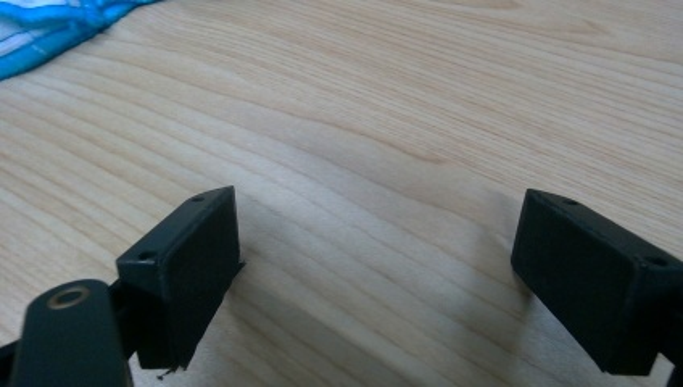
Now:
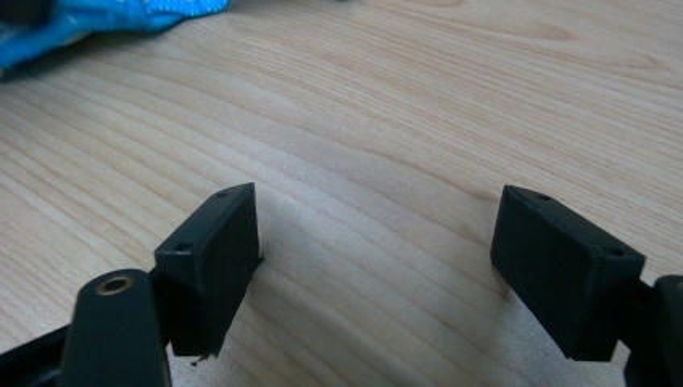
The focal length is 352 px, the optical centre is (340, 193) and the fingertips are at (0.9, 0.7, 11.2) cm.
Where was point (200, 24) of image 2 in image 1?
[151, 6]
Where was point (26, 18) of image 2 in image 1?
out of view
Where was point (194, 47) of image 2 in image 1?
[144, 28]
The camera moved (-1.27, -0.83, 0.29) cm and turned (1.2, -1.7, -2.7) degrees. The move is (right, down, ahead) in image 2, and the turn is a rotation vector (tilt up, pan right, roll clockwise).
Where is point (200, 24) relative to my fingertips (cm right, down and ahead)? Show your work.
Match in image 1: (151, 6)
Lens distortion: small
Corrected for the turn = (151, 6) rotated by (-1.2, 1.7, 2.7) degrees = (175, 10)
Parallax in x = 175 - 200 = -25 px
Pixels from centre = 175 - 340 = -165 px
Depth = (focal length × move right - pixels from centre × move ahead) / parallax = (352 × (-1.27) - (-165) × 0.29) / (-25) = (-447.04 - (-47.85)) / (-25) = -399.19 / (-25) = 16.0 cm
Right of the camera = (x - centre x) × depth / focal length = (200 - 340) × 16.0 / 352 = -6.4 cm
Down from the camera = (y - centre y) × depth / focal length = (24 - 193) × 16.0 / 352 = -7.7 cm
From the fingertips = (right, down, depth) - fingertips = (-6.4, -7.7, 16.0) - (0.9, 0.7, 11.2) = (-7.3, -8.4, 4.8) cm
Is that point where the fingertips would close? no
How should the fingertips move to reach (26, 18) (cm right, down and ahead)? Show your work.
Match in image 1: out of view, so can't triangulate
Estimated depth ≈ 13.3 cm
Right of the camera = (x - centre x) × depth / focal length = (26 - 340) × 13.3 / 352 = -11.9 cm
Down from the camera = (y - centre y) × depth / focal length = (18 - 193) × 13.3 / 352 = -6.6 cm
From the fingertips = (right, down, depth) - fingertips = (-11.9, -6.6, 13.3) - (0.9, 0.7, 11.2) = (-12.8, -7.3, 2.1) cm
Is that point where the fingertips would close? no
